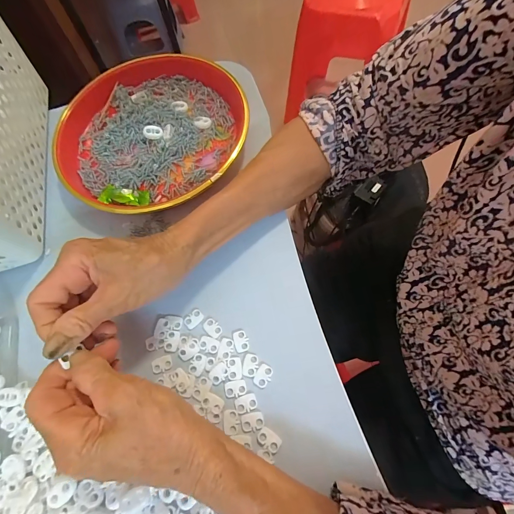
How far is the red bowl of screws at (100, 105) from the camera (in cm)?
35.1
